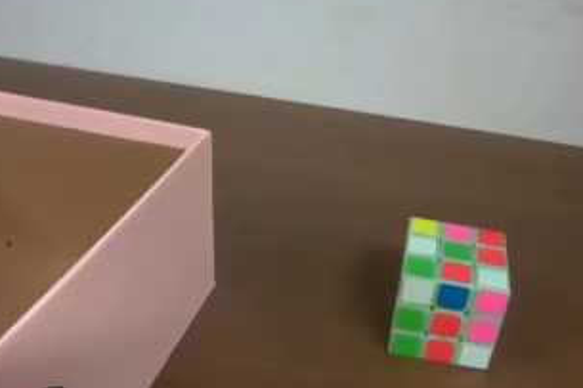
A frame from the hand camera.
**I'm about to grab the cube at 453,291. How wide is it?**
5.5 centimeters.

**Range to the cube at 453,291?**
31.5 centimeters.

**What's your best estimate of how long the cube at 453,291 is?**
7.7 centimeters.

